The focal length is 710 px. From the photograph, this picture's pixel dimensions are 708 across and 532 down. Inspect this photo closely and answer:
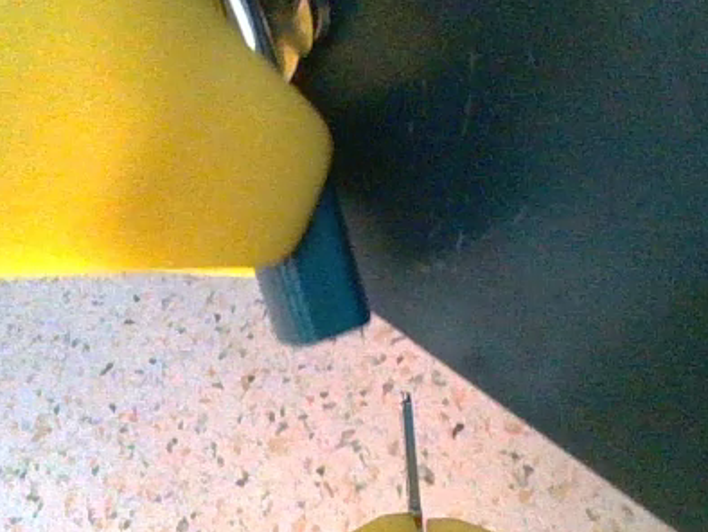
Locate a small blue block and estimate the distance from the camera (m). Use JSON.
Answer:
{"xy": [315, 279], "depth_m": 0.080}

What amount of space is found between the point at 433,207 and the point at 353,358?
0.274ft

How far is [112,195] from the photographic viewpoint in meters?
0.06

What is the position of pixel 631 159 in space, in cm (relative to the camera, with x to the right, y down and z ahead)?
(2.7, -1.1, 6.7)

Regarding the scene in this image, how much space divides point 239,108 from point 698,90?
0.134 feet

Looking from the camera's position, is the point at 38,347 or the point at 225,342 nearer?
the point at 225,342

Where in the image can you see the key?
[410,459]

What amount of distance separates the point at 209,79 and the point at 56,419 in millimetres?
163

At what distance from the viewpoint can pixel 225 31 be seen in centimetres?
6.3

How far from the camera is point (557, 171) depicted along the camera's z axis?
7.5cm

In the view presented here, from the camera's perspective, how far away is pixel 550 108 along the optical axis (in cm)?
7.3

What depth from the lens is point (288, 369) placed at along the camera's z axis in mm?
176

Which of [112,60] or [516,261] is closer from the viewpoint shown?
[112,60]

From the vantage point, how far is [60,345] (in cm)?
21.3

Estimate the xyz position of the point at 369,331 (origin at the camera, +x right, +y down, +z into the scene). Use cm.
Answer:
(0.4, 1.6, 17.2)

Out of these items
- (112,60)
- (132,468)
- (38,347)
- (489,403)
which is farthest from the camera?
(38,347)

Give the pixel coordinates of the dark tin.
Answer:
[647, 180]

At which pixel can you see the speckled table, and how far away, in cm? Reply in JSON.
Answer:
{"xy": [54, 434], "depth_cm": 19.6}

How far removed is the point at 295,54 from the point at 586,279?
0.158 ft

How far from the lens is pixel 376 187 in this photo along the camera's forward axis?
10.1cm

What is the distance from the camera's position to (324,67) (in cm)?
10.0
